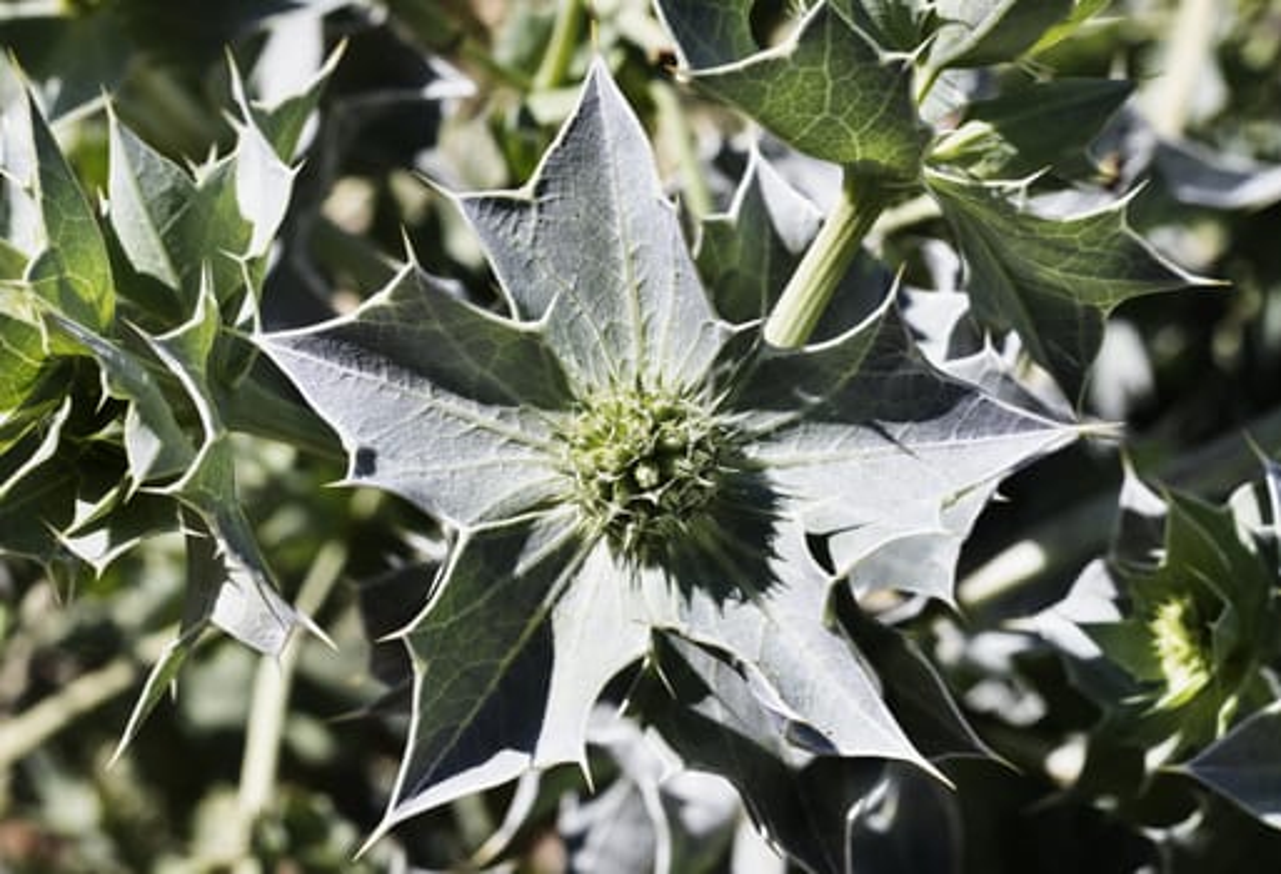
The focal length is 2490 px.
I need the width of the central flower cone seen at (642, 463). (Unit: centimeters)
1.9 centimeters
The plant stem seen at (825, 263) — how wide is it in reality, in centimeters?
0.5 centimeters
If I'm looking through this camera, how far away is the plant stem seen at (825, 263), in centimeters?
29.3 centimeters
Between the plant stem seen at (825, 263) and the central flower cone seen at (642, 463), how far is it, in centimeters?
3.2 centimeters
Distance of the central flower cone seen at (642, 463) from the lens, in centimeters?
29.0 centimeters
